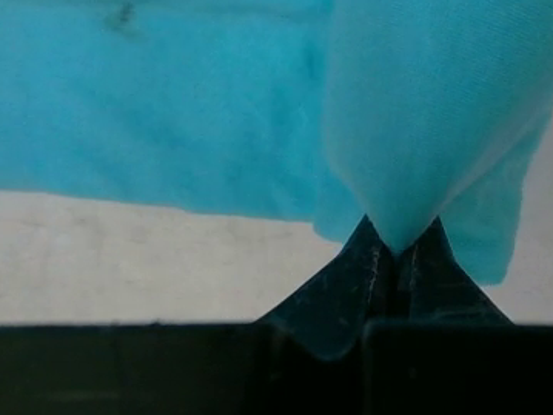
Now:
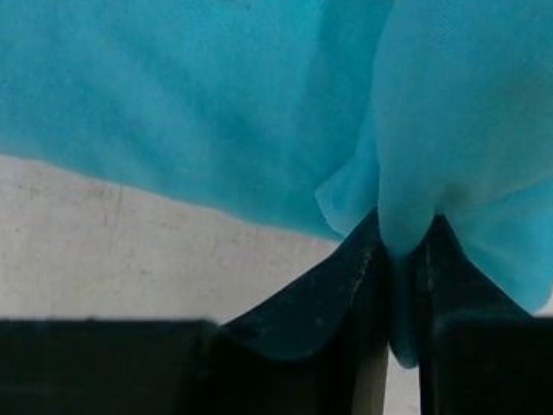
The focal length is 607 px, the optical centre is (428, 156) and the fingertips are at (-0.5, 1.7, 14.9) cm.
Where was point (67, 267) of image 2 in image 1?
[85, 273]
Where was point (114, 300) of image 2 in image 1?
[126, 297]
